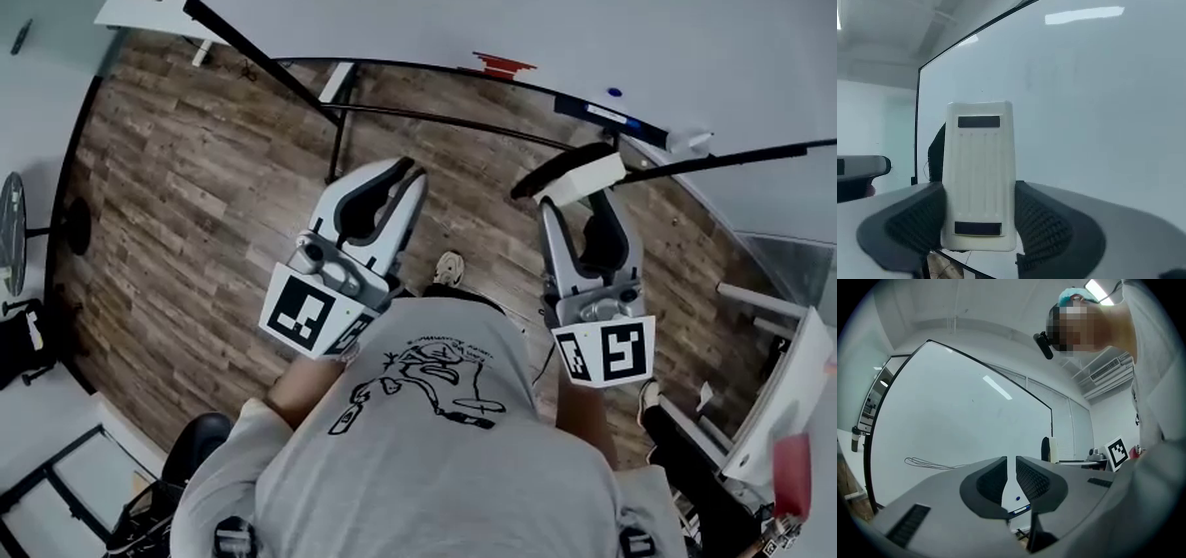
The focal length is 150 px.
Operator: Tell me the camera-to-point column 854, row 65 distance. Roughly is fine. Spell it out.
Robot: one hundred fifty-eight centimetres
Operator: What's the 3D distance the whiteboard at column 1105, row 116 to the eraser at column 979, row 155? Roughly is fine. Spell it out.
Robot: thirty-one centimetres
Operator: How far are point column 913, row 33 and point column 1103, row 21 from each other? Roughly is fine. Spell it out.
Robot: two hundred ninety-six centimetres
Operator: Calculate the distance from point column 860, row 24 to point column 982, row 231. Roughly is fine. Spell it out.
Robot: three hundred twenty-five centimetres
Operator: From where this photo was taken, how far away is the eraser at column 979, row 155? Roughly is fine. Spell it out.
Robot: eleven centimetres
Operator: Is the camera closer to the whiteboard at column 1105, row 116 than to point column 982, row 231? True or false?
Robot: false
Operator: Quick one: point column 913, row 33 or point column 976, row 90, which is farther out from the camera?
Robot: point column 913, row 33
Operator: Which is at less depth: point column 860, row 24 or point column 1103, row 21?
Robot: point column 1103, row 21
